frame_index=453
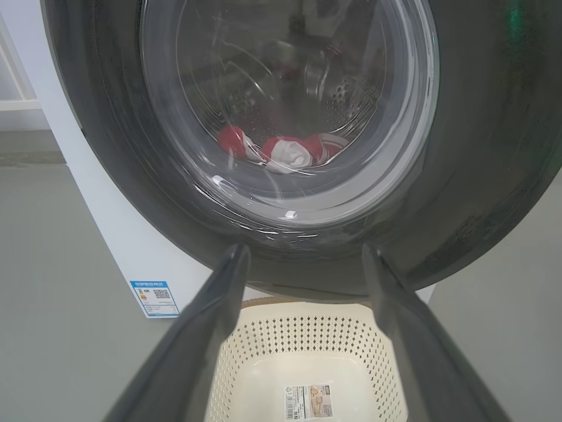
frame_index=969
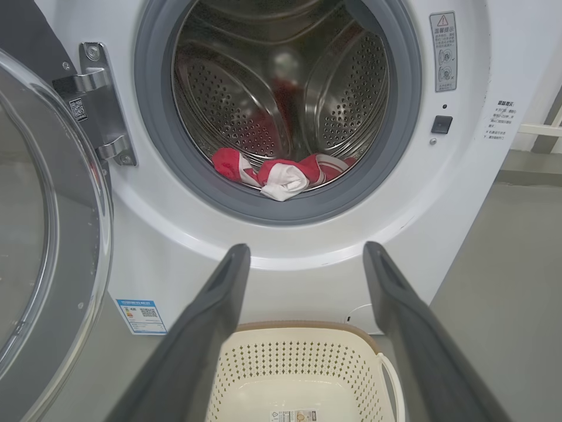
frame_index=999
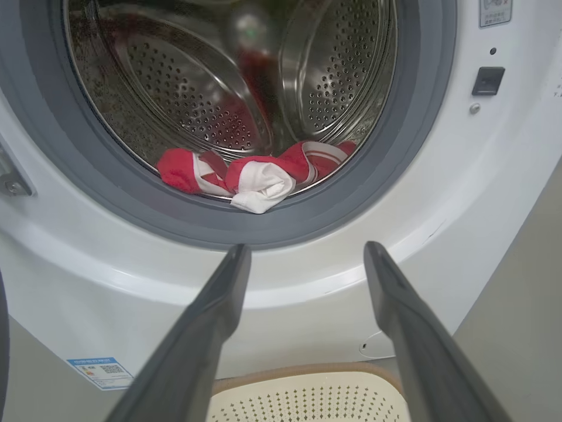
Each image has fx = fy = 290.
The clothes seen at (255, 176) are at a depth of 33.8 centimetres.
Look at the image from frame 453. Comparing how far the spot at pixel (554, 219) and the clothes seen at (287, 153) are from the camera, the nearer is the clothes seen at (287, 153).
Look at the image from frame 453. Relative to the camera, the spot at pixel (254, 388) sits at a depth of 50.4 centimetres.
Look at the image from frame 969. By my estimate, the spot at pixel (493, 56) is 26.8 centimetres from the camera.
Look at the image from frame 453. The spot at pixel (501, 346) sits 52.2 centimetres from the camera.
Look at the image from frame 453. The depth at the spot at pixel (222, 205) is 40.4 centimetres.
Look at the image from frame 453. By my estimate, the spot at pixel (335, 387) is 49.5 centimetres from the camera.
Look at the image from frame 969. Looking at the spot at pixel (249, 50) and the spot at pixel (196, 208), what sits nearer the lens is the spot at pixel (196, 208).
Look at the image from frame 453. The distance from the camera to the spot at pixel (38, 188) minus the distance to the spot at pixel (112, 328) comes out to 47.4 centimetres.
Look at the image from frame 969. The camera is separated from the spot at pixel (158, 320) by 55.7 centimetres.
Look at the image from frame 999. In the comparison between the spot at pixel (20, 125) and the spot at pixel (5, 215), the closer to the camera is the spot at pixel (20, 125).
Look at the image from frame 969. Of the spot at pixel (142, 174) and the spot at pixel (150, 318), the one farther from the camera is the spot at pixel (150, 318).
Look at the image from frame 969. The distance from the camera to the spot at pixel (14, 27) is 20.8 centimetres.
